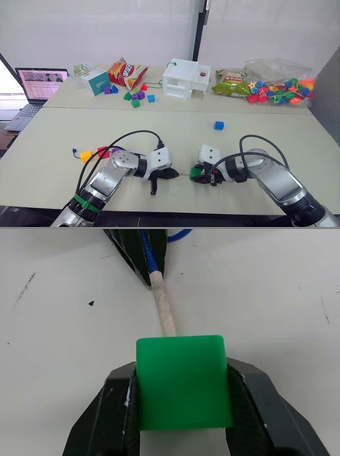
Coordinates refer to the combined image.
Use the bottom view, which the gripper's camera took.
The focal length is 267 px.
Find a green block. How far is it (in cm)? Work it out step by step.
Pixel: (184, 381)
Edge pixels: (181, 336), (186, 429)
Span in pixels = sqrt((186 - 181)^2 + (429 - 336)^2) = 93 px
Actual span: about 2.8 cm
Distance from the camera = focal length * actual span / span in pixels = 267 * 2.8 / 93 = 8.0 cm
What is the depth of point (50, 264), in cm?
12.7
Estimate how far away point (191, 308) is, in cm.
11.2
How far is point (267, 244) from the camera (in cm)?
12.2
